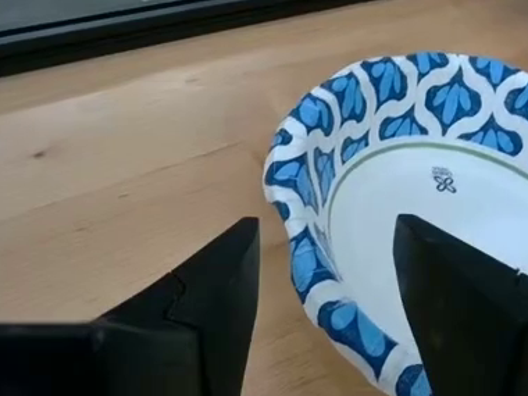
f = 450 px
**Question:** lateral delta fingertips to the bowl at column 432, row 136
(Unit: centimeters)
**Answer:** Maybe 7.3 centimeters right.

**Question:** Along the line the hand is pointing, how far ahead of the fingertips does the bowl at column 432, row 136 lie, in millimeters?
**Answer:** About 137 millimeters, forward only.

